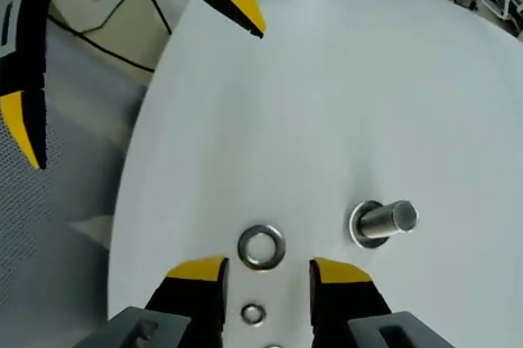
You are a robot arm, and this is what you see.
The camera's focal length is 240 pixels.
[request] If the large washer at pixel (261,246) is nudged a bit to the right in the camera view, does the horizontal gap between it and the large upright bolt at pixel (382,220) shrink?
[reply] yes
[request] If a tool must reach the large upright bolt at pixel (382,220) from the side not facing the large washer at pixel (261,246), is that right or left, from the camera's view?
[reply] right
